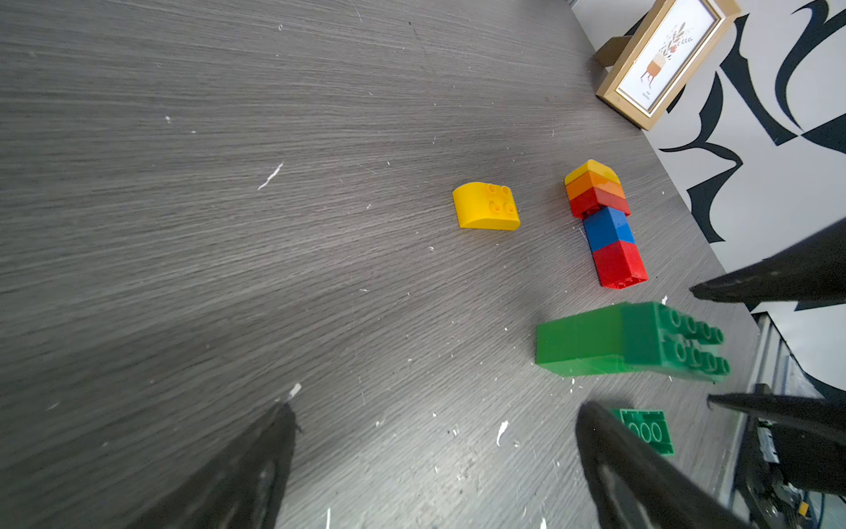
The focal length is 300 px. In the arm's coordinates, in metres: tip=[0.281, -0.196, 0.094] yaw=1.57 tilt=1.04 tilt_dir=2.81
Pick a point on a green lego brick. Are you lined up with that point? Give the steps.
Green lego brick: at (644, 421)
Spot straight below the gripper: (359, 421)
Offset right in the picture ≈ 0.242 m
Offset up in the picture ≈ -0.002 m
Picture right, in the arm's axes = (cos(yaw), sin(yaw)) = (cos(1.57), sin(1.57)) = (0.001, 1.000)
Picture up, in the arm's axes = (-sin(yaw), cos(yaw)) = (-1.000, 0.001)
Move = offset right × picture right + offset up × picture up = 0.242 × (0.001, 1.000) + (-0.002) × (-1.000, 0.001) = (0.002, 0.242) m
Goal = tip + move = (0.281, -0.196) + (0.002, 0.242) = (0.283, 0.046) m
Length of the move = √(0.002² + 0.242²) = 0.242 m
Lined up (within 0.02 m)? 0.242 ≥ 0.02, so no
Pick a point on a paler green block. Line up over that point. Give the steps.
Paler green block: at (627, 337)
Spot straight below the gripper: (359, 421)
Offset right in the picture ≈ 0.134 m
Offset up in the picture ≈ 0.040 m
Picture right, in the arm's axes = (cos(yaw), sin(yaw)) = (cos(1.57), sin(1.57)) = (0.001, 1.000)
Picture up, in the arm's axes = (-sin(yaw), cos(yaw)) = (-1.000, 0.001)
Move = offset right × picture right + offset up × picture up = 0.134 × (0.001, 1.000) + 0.040 × (-1.000, 0.001) = (-0.040, 0.134) m
Goal = tip + move = (0.281, -0.196) + (-0.040, 0.134) = (0.241, -0.062) m
Length of the move = √((-0.040)² + 0.134²) = 0.140 m
Already lined up (within 0.02 m)? 0.140 ≥ 0.02, so no
